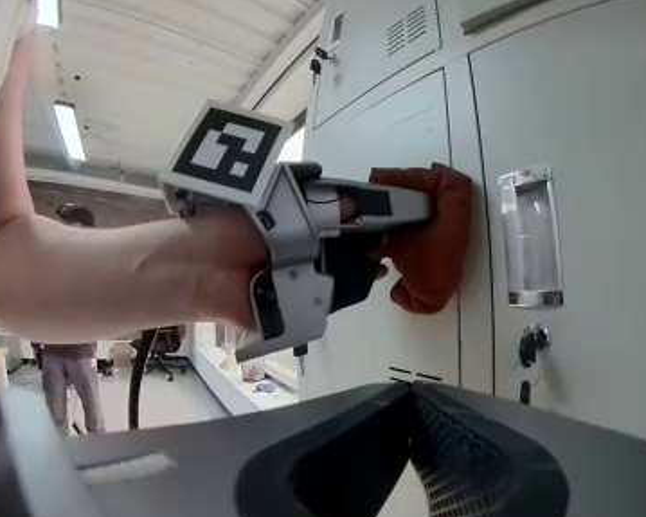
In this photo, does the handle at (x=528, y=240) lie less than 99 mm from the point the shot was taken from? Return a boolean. false
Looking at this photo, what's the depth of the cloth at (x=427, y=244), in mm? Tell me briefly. Seen from the camera, the cloth at (x=427, y=244) lies at a depth of 194 mm.
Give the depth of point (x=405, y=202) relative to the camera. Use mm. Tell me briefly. Point (x=405, y=202) is at a depth of 192 mm.
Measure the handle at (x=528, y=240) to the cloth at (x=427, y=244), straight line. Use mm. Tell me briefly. Measured in 3D, the distance from the handle at (x=528, y=240) to the cloth at (x=427, y=244) is 80 mm.
